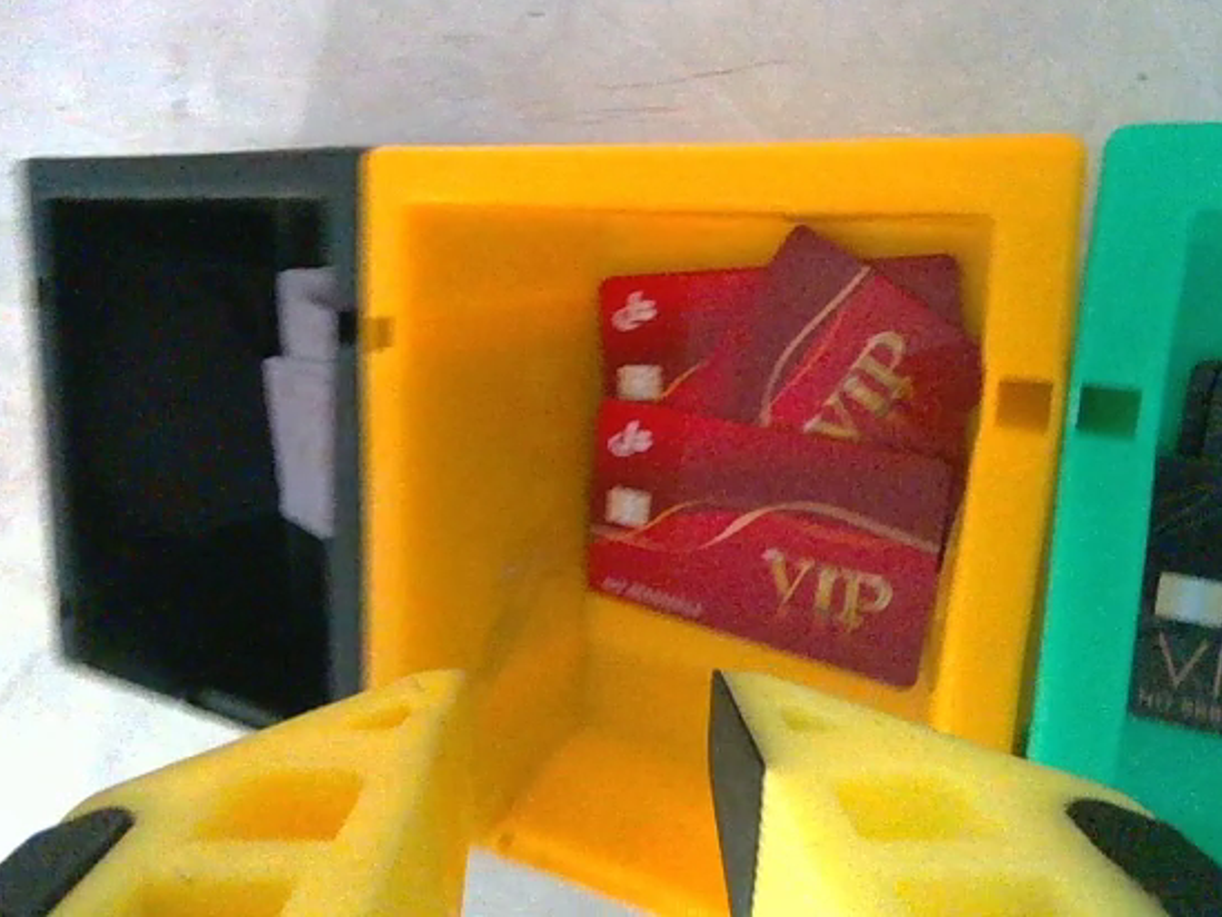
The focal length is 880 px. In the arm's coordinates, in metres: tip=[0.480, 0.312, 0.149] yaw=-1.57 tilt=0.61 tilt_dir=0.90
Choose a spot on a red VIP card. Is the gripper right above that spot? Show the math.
Red VIP card: at (795, 544)
Where the gripper would land: (848, 496)
Offset right in the image ≈ -0.012 m
Offset up in the image ≈ -0.013 m
Image right, in the arm's axes = (cos(yaw), sin(yaw)) = (cos(-1.57), sin(-1.57)) = (0.001, -1.000)
Image up, in the arm's axes = (-sin(yaw), cos(yaw)) = (1.000, 0.001)
Move = offset right · image right + offset up · image up = -0.012 · (0.001, -1.000) + (-0.013) · (1.000, 0.001) = (-0.013, 0.012) m
Target = tip + move = (0.480, 0.312) + (-0.013, 0.012) = (0.467, 0.324) m
Length of the move = √((-0.013)² + 0.012²) = 0.018 m
Lined up (within 0.02 m)? 0.018 < 0.02, so yes
